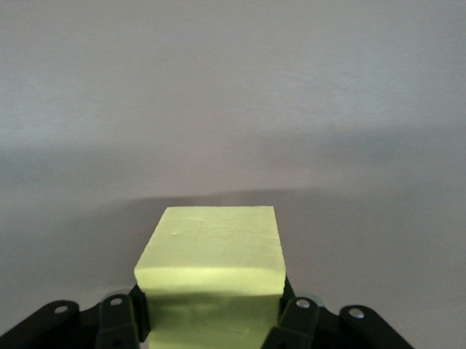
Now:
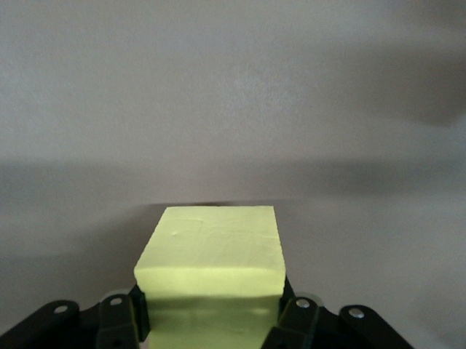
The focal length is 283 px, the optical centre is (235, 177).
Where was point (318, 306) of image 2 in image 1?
on the gripper
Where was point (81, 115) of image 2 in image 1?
[289, 223]
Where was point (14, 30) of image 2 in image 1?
[250, 173]
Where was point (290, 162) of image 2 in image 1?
[435, 241]
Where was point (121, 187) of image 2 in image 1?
[312, 270]
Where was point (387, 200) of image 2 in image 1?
out of view
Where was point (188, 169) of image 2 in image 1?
[359, 253]
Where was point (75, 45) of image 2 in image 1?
[287, 176]
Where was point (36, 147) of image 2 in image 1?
hidden
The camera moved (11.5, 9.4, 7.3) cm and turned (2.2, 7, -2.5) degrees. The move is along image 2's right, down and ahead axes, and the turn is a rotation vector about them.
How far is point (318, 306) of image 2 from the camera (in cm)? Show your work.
Same point in image 1: it moves with the camera, so can't triangulate
Depth ≈ 11.3 cm
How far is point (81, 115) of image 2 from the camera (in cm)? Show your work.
Same point in image 1: (289, 223)
Lens distortion: small
Without the rotation = (289, 223) rotated by (-2.2, -7, 2.5) degrees = (252, 235)
Disparity in x = 252 − 81 = 171 px
Pixels from centre = 252 − 235 = 17 px
Depth = (focal length × move right − pixels from centre × move ahead) / disparity = (283 × 11.5 − 17 × 7.3) / 171 = (3254.5 − 124.1) / 171 = 3130.4 / 171 = 18.3 cm
